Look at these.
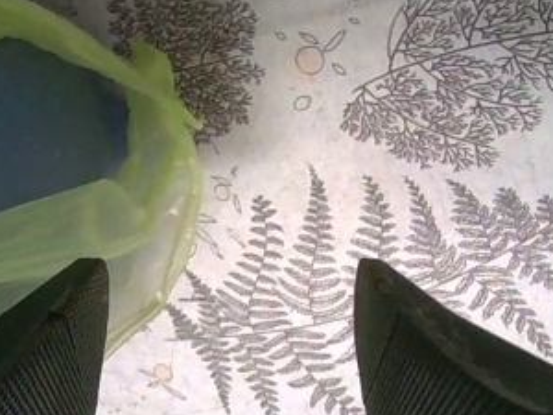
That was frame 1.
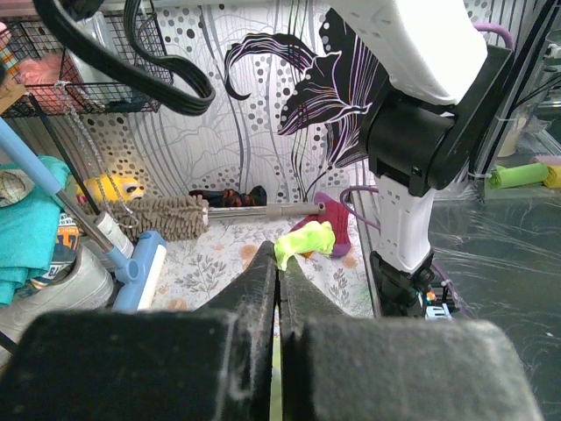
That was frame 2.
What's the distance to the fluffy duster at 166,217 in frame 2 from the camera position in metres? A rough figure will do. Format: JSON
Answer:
{"estimate_m": 0.74}
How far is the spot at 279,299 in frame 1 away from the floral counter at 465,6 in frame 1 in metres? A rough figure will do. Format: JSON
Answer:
{"estimate_m": 0.12}
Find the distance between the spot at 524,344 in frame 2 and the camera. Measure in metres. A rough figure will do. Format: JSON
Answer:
{"estimate_m": 0.56}
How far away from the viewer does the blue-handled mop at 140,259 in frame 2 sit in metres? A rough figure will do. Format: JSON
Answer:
{"estimate_m": 0.67}
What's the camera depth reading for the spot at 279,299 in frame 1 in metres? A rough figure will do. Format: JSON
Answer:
{"estimate_m": 0.26}
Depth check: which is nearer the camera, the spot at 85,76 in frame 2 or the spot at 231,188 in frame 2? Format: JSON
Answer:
{"estimate": "spot at 85,76 in frame 2"}
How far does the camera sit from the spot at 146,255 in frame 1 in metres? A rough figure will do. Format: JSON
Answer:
{"estimate_m": 0.20}
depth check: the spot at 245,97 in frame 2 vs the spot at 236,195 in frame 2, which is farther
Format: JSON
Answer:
{"estimate": "spot at 236,195 in frame 2"}
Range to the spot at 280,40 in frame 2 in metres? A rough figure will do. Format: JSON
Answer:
{"estimate_m": 0.63}
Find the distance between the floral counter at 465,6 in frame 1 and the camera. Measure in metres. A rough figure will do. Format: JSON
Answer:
{"estimate_m": 0.20}
